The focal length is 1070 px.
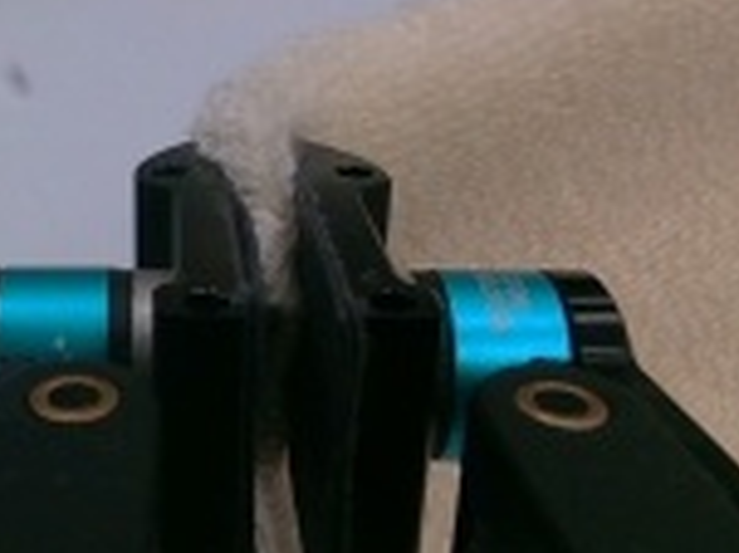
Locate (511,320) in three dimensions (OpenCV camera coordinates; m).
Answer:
(0.011, 0.003, 0.088)

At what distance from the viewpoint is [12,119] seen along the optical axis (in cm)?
22.6

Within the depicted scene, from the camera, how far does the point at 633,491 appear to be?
69mm

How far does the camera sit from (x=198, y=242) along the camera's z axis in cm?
9.0

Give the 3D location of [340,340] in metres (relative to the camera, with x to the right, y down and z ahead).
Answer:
(-0.003, 0.005, 0.087)

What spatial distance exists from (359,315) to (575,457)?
1.9 centimetres

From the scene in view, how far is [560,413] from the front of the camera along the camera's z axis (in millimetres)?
78

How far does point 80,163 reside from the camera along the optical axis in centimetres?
22.3

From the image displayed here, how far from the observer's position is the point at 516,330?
0.087 meters

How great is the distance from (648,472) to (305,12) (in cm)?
20.4

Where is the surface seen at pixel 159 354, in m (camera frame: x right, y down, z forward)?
(-0.016, 0.006, 0.081)

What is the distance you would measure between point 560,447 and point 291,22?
19.8 cm

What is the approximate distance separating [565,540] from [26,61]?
0.664 feet

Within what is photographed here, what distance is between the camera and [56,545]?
57 millimetres

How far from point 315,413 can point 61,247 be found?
134 millimetres

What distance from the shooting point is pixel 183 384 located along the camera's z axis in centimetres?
8.2

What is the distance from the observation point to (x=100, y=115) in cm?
23.1
